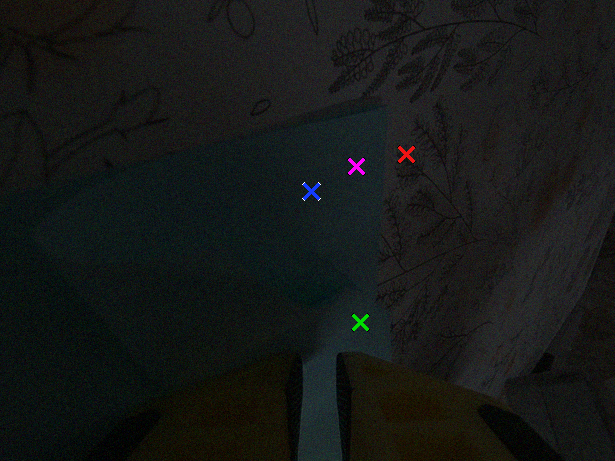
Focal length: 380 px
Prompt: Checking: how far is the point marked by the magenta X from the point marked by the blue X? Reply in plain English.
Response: 0.6 inches

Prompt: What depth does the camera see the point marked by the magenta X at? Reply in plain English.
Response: Close to 3.4 inches.

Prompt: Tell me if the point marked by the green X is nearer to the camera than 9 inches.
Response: Yes

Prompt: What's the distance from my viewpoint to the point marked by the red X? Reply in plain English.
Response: Roughly 3.9 inches.

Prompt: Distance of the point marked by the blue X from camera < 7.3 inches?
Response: Yes

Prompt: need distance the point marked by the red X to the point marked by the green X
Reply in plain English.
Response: The distance is about 2.0 inches.

